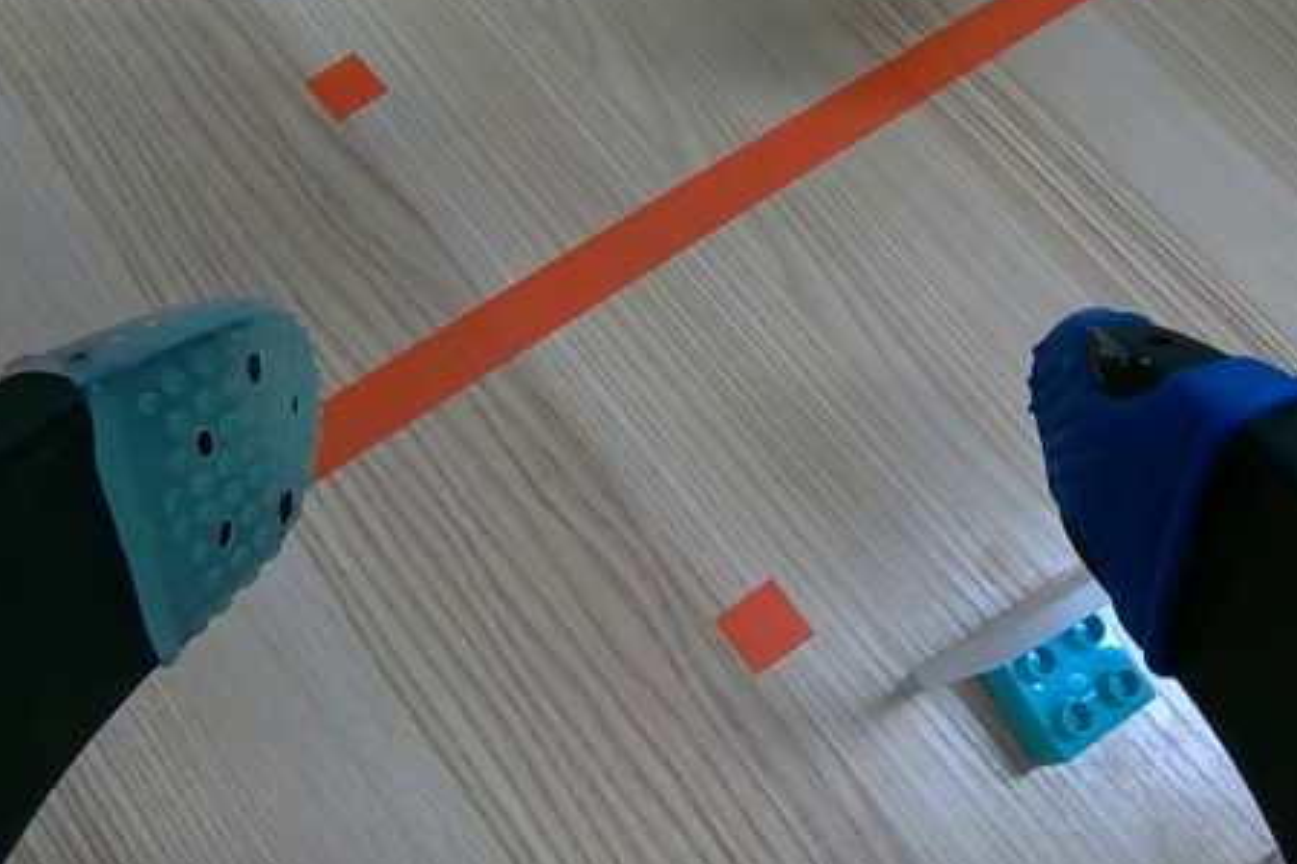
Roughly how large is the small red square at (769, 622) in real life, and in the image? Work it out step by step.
Actual size ≈ 2.0 cm
Endpoints: (735, 648), (793, 605)
Size in the image = √((793 − 735)² + (648 − 605)²) = 72 px
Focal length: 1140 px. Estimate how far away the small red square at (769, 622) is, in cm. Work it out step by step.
Depth = focal length × actual size / size in the image = 1140 × 2.0 / 72 = 31.7 cm
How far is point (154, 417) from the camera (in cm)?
9.8
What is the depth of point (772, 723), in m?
0.298
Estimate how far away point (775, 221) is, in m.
0.365
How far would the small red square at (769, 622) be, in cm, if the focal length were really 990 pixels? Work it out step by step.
Depth = focal length × actual size / size in the image = 990 × 2.0 / 72 = 27.5 cm
